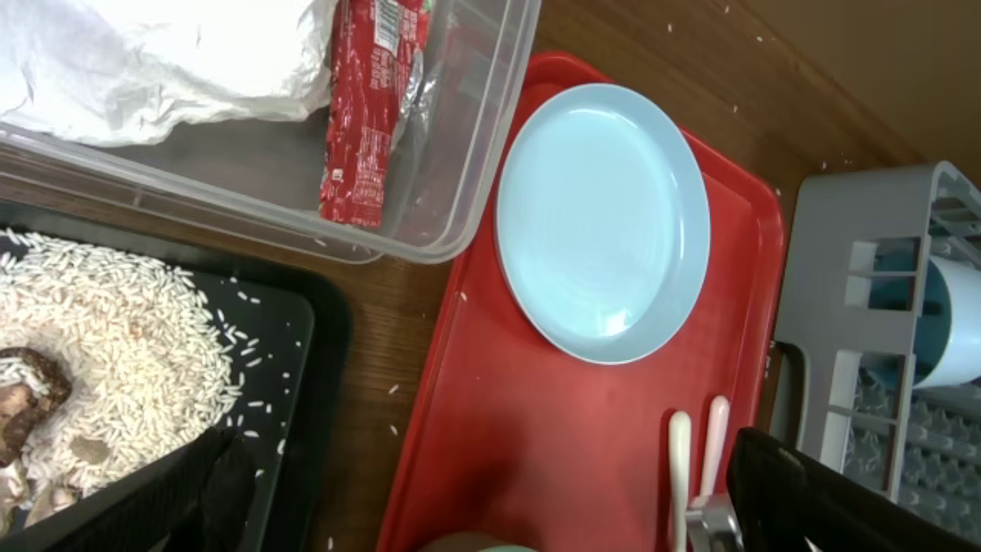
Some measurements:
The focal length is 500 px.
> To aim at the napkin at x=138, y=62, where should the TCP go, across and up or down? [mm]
140 mm to the left / 63 mm up.
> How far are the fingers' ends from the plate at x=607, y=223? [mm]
277 mm.
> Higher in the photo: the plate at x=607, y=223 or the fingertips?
The plate at x=607, y=223.
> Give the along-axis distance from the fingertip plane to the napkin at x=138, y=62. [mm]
143 mm.
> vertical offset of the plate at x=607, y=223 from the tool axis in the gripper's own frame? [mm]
47 mm down.
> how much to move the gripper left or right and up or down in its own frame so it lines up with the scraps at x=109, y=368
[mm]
163 mm to the left / 55 mm down.
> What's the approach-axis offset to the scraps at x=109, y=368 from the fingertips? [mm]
101 mm.
